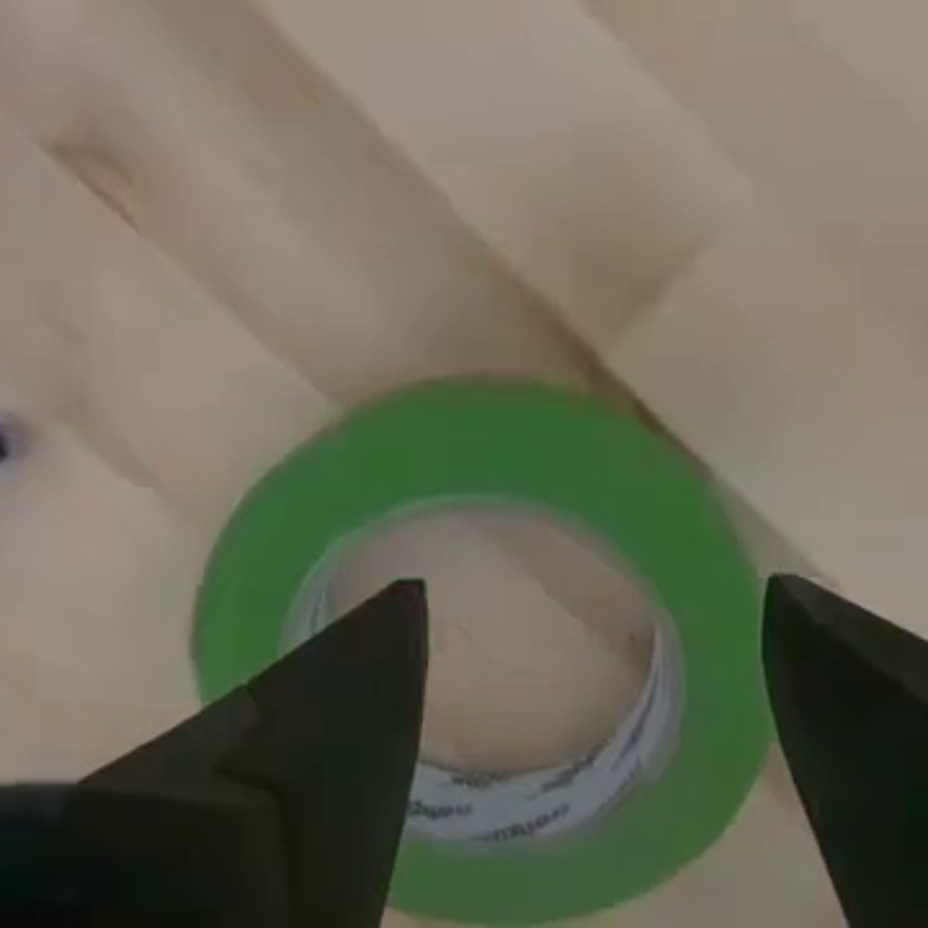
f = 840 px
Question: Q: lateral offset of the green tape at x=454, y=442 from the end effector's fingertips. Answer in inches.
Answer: Something like 0.9 inches left.

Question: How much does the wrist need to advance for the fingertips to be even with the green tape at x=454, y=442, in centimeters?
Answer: 5.5 centimeters ahead.

